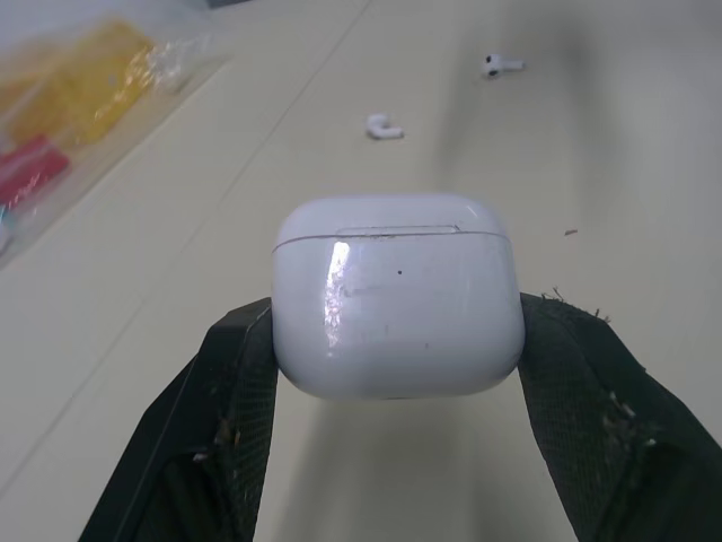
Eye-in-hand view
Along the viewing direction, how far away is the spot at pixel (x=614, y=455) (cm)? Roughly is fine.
6 centimetres
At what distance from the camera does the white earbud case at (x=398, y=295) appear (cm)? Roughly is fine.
8 centimetres
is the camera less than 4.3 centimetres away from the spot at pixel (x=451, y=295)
nope
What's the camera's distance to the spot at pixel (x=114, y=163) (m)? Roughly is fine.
0.42 metres
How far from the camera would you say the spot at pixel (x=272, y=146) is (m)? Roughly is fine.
0.35 metres
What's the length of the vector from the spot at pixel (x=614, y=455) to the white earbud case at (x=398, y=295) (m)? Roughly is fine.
0.04 metres
